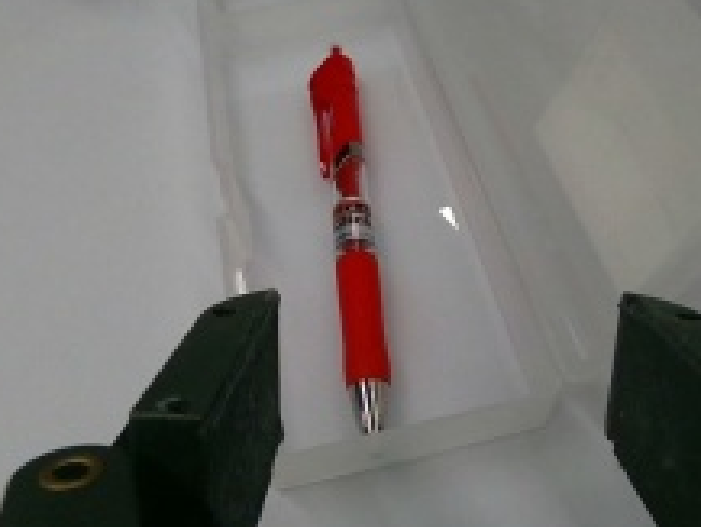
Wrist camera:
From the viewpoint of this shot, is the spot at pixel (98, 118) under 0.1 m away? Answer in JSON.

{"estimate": false}

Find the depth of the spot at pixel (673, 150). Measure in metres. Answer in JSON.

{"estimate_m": 0.129}

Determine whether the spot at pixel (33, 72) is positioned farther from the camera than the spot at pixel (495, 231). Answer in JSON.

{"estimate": true}

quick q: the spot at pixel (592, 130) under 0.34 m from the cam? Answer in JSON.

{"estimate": true}

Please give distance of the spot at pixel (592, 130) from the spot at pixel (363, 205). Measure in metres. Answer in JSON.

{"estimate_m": 0.071}

